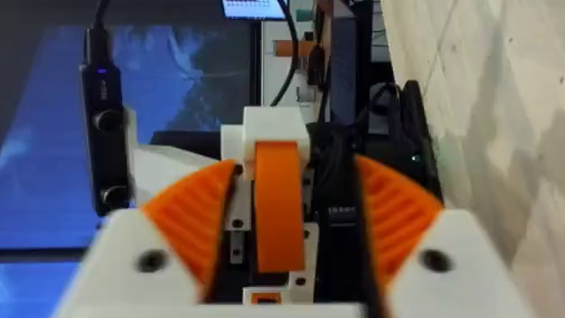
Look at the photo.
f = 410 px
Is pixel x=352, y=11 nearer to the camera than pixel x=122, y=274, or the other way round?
pixel x=122, y=274
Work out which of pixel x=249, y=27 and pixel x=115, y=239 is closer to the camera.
pixel x=115, y=239
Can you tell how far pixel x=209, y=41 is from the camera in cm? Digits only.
252.1
